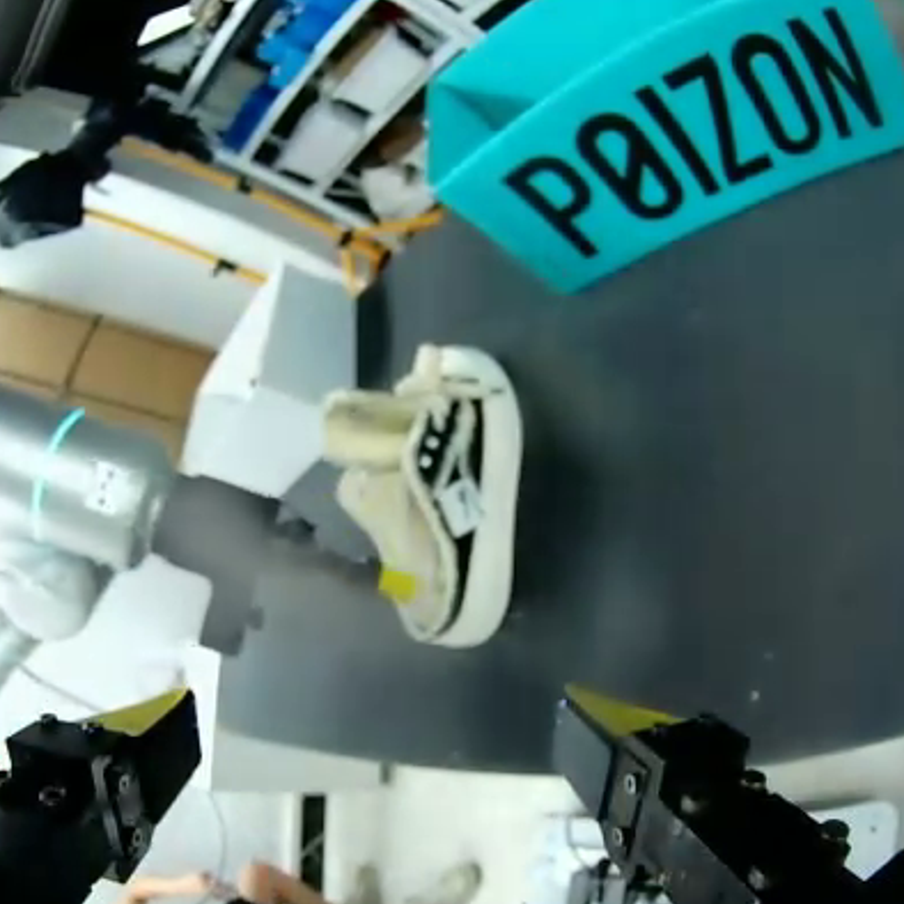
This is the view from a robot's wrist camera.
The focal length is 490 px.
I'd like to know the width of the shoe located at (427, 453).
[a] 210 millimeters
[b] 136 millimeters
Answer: b
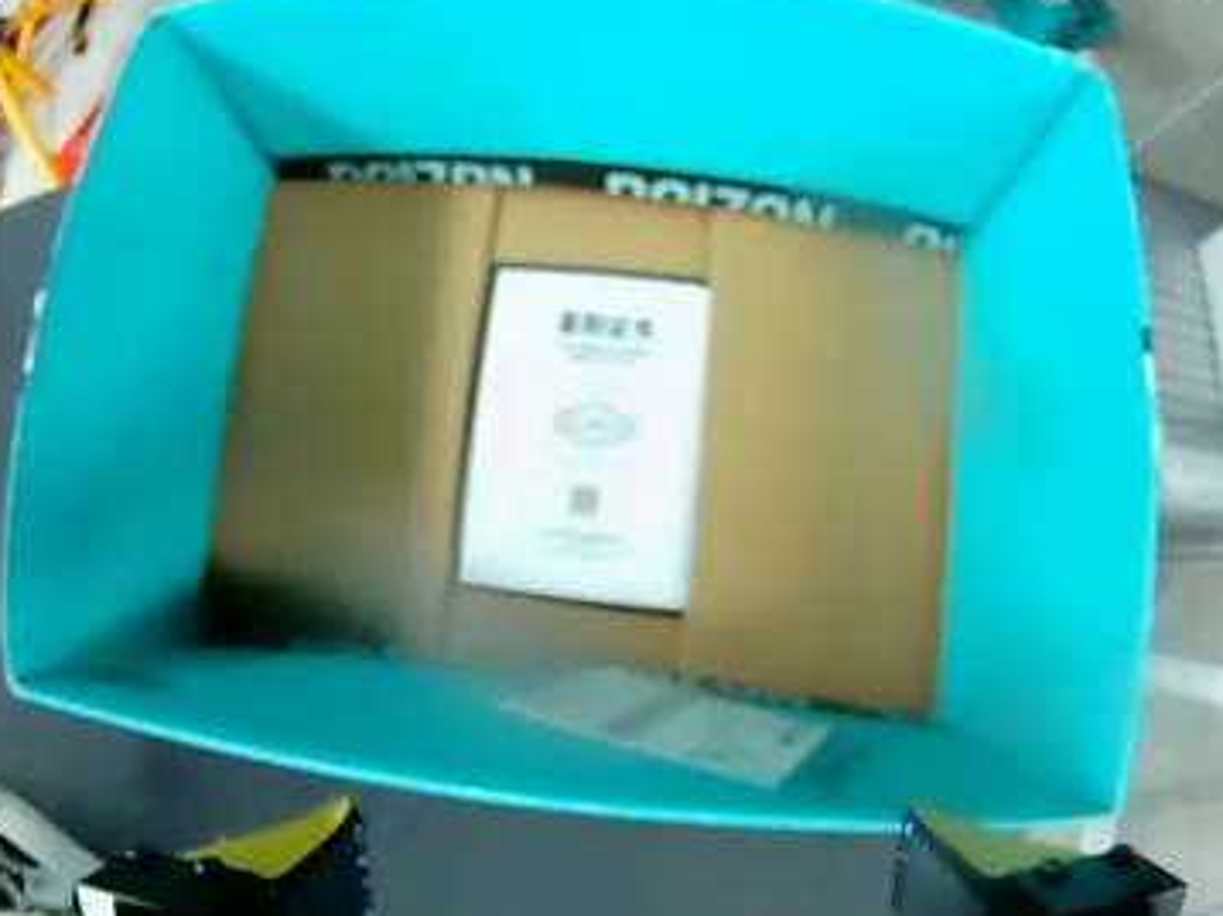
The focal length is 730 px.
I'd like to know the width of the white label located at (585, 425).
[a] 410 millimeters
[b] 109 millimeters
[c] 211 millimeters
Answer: b
